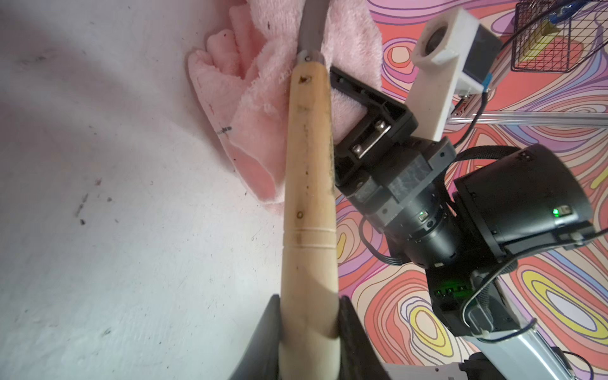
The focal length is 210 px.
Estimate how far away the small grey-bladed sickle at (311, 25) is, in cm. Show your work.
Real size ≈ 1.3 cm
Opposite edges: (300, 24), (324, 28)
Size in pixels = √((324 - 300)² + (28 - 24)²) = 24 px
Depth = focal length · real size / size in pixels = 210 · 1.3 / 24 = 11.4 cm
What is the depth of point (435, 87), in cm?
15.4
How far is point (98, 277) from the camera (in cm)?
10.3
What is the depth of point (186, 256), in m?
0.154
